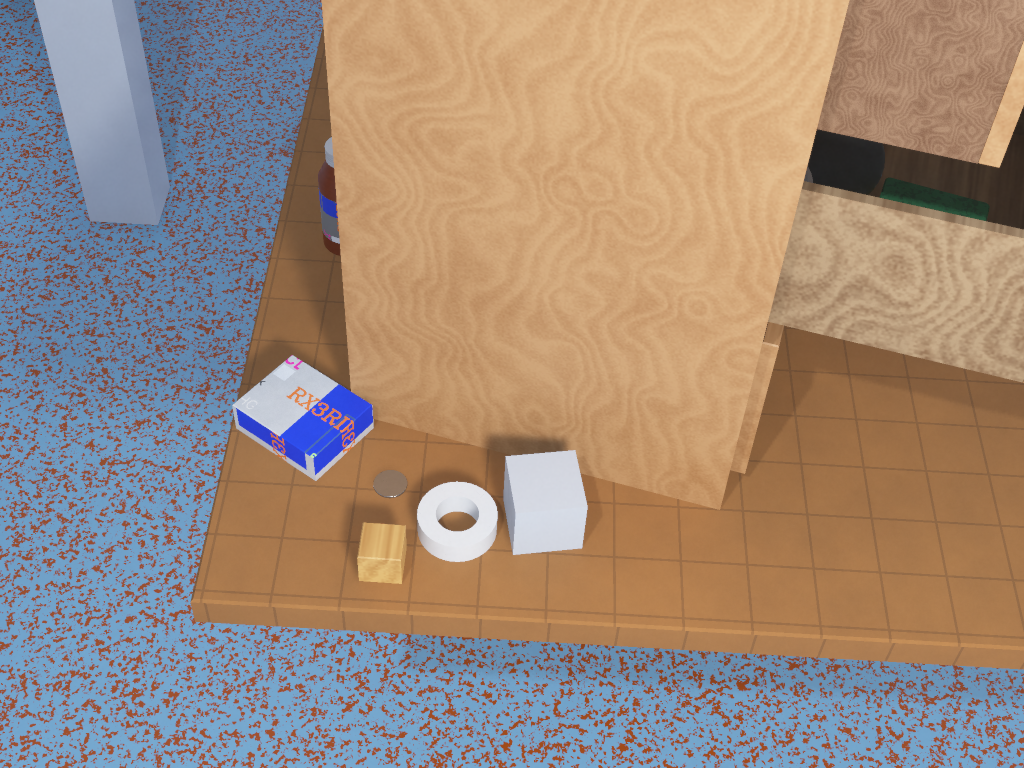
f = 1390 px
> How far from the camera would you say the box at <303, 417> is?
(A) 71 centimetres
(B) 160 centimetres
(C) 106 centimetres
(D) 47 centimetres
C
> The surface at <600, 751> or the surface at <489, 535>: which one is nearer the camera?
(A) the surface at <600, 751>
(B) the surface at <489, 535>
B
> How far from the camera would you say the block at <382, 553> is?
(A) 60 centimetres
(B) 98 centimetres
B
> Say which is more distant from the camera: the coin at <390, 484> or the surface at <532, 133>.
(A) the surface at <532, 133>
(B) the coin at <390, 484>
B
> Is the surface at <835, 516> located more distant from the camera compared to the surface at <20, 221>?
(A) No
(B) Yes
A
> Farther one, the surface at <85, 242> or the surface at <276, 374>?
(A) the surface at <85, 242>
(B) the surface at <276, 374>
A
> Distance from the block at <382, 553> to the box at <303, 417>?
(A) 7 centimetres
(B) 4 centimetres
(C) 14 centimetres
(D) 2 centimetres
C
